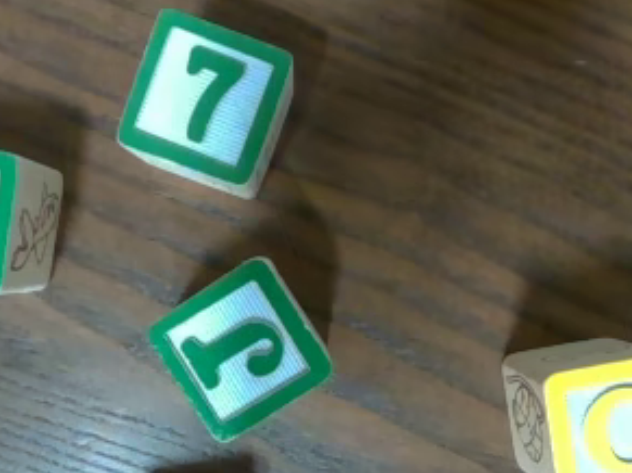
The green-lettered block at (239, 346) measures 3.0 cm across.
